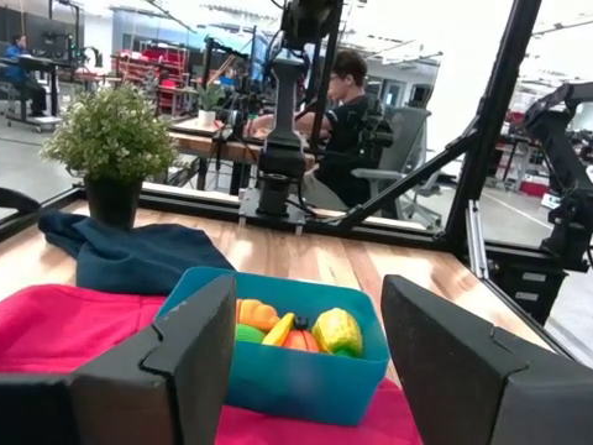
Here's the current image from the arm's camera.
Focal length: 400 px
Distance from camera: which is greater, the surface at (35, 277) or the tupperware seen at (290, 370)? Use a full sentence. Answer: Comparing the surface at (35, 277) with the tupperware seen at (290, 370), the object at greater depth is the surface at (35, 277).
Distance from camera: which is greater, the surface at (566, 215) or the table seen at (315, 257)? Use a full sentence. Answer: Comparing the surface at (566, 215) with the table seen at (315, 257), the object at greater depth is the surface at (566, 215).
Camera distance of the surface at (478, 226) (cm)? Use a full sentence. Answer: Measured from the camera, the surface at (478, 226) is 76.1 cm away.
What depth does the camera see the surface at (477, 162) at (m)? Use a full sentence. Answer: From the viewpoint of this photo, the surface at (477, 162) is 0.748 m away.
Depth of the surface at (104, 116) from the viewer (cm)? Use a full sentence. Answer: The camera sees the surface at (104, 116) at a depth of 54.2 cm.
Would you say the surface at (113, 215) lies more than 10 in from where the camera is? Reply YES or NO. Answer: YES
